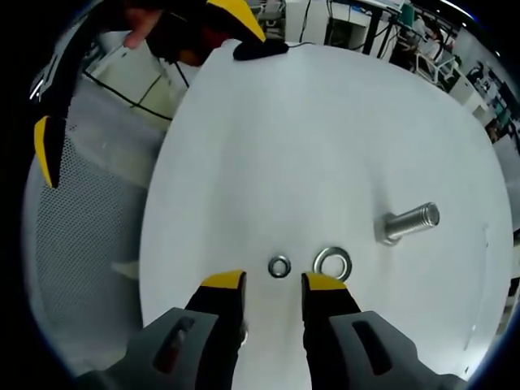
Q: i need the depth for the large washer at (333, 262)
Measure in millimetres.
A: That's 133mm.
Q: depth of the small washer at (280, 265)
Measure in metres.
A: Looks like 0.136m.
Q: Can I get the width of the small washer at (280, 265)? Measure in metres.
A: 0.020m wide.
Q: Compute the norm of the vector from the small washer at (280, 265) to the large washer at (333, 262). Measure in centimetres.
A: About 4.6cm apart.
